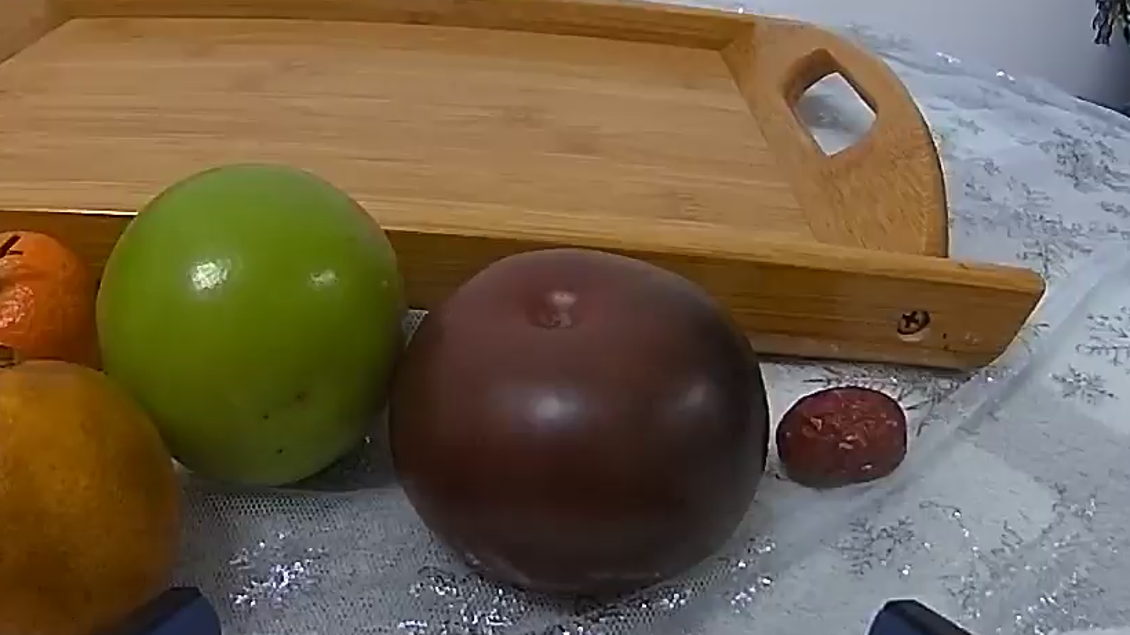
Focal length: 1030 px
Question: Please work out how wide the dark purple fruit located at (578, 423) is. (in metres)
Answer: The span of the dark purple fruit located at (578, 423) from edge to edge is 0.063 m.

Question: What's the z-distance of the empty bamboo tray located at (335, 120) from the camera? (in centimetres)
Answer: From the viewpoint of this photo, the empty bamboo tray located at (335, 120) is 32.0 cm away.

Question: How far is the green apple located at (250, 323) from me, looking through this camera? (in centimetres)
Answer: The z-distance from the camera to the green apple located at (250, 323) is 16.3 cm.

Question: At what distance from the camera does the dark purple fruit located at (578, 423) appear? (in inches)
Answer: From the lens, the dark purple fruit located at (578, 423) is about 6.0 in away.

